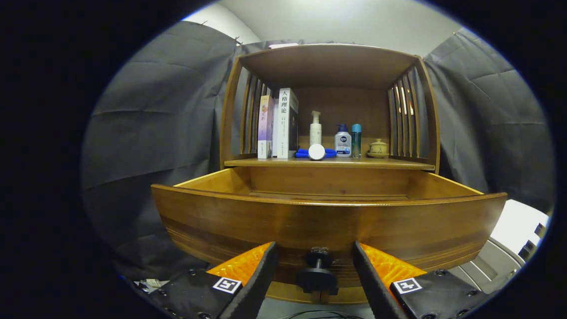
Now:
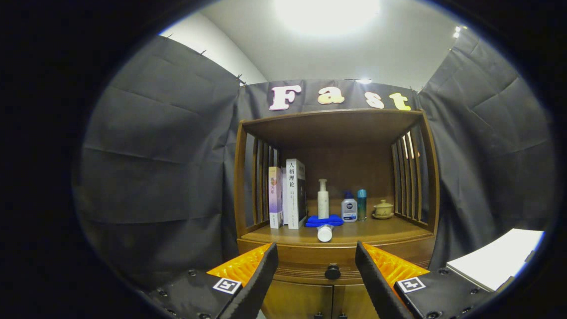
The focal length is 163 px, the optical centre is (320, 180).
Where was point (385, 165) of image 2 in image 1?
[381, 109]
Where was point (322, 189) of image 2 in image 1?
[315, 121]
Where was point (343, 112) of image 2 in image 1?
[341, 46]
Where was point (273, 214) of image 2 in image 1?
[261, 142]
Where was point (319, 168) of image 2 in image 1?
[313, 106]
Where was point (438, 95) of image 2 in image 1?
[438, 66]
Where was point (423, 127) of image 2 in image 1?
[420, 72]
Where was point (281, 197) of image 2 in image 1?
[271, 125]
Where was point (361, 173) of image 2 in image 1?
[356, 114]
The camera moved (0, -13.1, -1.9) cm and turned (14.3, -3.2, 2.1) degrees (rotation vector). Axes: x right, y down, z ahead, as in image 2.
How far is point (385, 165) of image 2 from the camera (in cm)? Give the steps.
Match in image 1: (381, 109)
Lens distortion: too large to triangulate
Estimated depth ≈ 69.3 cm
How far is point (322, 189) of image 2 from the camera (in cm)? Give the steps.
Match in image 1: (315, 121)
Lens distortion: too large to triangulate
Estimated depth ≈ 62.3 cm
